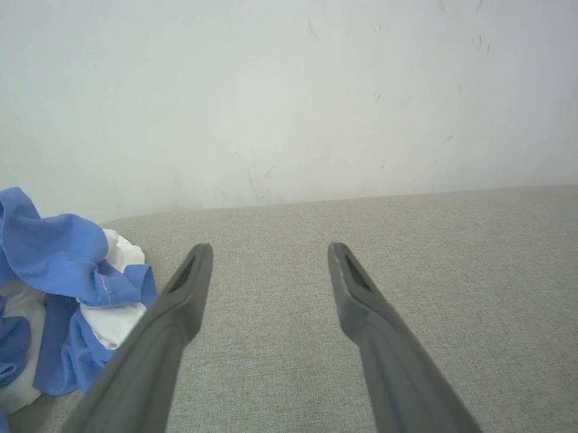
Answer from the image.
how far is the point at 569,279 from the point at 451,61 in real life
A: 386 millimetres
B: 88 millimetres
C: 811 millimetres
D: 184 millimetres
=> A
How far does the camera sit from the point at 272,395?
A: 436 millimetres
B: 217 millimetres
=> B
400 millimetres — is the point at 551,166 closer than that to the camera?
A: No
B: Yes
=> A
